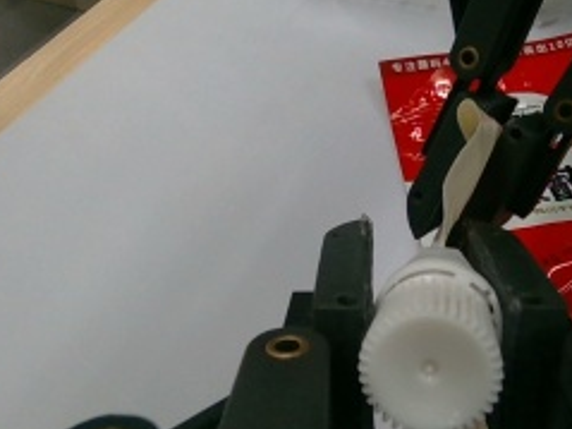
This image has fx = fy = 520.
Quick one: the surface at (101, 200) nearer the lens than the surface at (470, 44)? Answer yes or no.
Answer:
No.
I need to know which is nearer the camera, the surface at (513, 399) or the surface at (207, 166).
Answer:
The surface at (513, 399).
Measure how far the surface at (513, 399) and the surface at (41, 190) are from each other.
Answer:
35.8 cm.
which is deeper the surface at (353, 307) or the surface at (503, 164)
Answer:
The surface at (503, 164).
